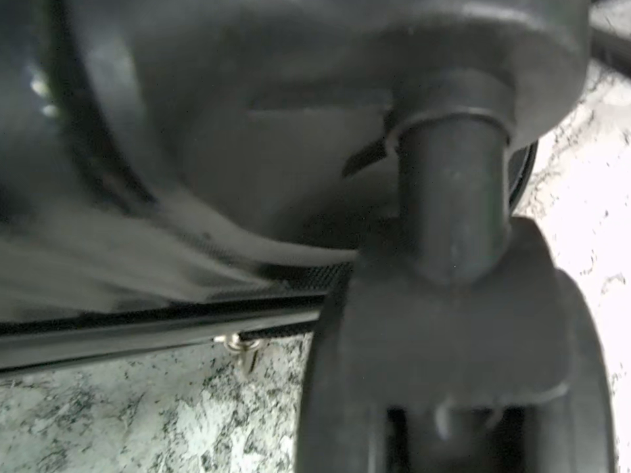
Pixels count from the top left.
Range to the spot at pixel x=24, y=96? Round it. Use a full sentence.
From where the picture was taken, the spot at pixel x=24, y=96 is about 6 centimetres away.
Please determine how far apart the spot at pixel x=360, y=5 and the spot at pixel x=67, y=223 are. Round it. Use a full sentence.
The distance of the spot at pixel x=360, y=5 from the spot at pixel x=67, y=223 is about 5 centimetres.
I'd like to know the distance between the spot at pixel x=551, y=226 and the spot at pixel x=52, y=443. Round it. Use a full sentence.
The real-world distance between the spot at pixel x=551, y=226 and the spot at pixel x=52, y=443 is approximately 28 centimetres.
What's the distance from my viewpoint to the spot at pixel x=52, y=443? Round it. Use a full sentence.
The camera depth at the spot at pixel x=52, y=443 is 27 centimetres.
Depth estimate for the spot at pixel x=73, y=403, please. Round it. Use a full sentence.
The spot at pixel x=73, y=403 appears at a camera distance of 27 centimetres.
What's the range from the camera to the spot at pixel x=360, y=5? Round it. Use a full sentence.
Along the camera's viewing axis, the spot at pixel x=360, y=5 is 5 centimetres out.
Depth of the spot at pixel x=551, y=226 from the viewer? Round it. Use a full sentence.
The distance from the camera to the spot at pixel x=551, y=226 is 25 centimetres.
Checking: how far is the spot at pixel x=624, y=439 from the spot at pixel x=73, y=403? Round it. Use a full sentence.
Taking depth into account, the spot at pixel x=624, y=439 and the spot at pixel x=73, y=403 are 29 centimetres apart.
